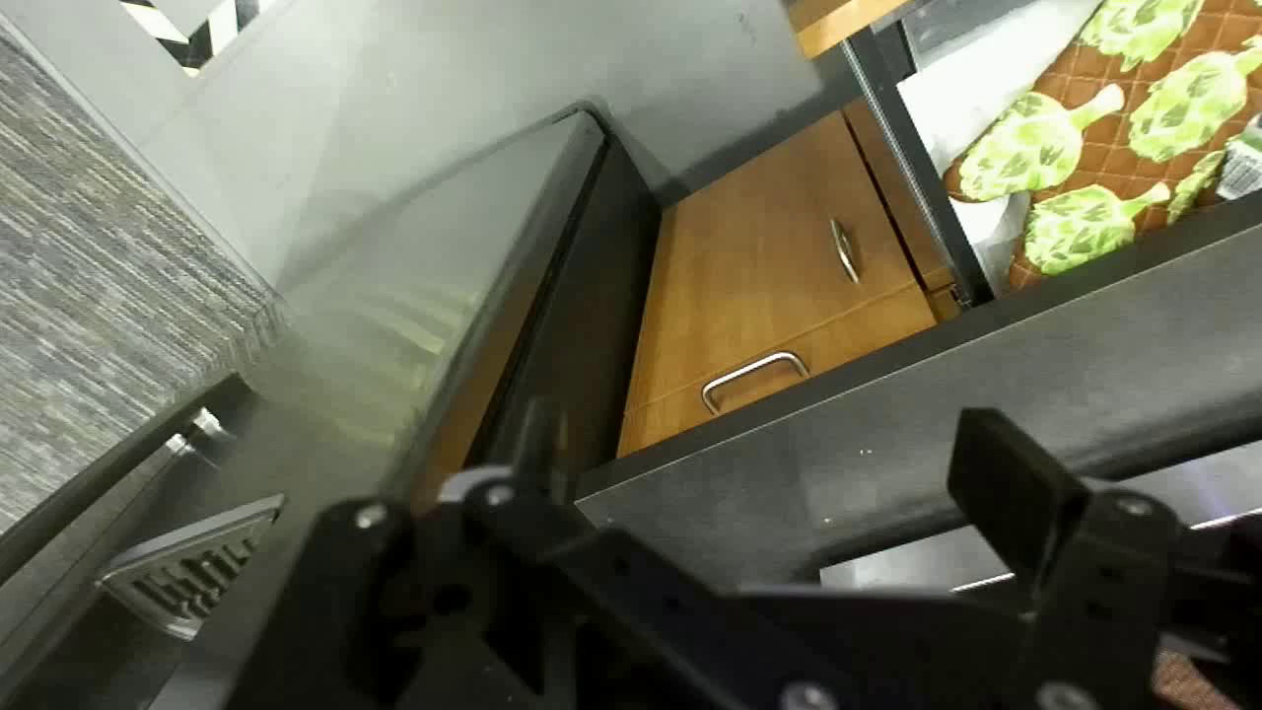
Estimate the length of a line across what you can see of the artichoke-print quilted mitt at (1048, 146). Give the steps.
Actual size ≈ 6.6 cm
Edge pixels: (1007, 109), (1073, 169)
Size in the image = √((1073 − 1007)² + (169 − 109)²) = 89 px
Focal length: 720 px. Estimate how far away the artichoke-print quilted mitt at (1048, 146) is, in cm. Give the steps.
Depth = focal length × actual size / size in the image = 720 × 6.6 / 89 = 53.4 cm
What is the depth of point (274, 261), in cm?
157.3
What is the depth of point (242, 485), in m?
0.622
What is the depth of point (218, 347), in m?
1.718
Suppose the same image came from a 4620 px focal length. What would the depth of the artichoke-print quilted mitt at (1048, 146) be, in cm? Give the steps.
Depth = focal length × actual size / size in the image = 4620 × 6.6 / 89 = 342.6 cm
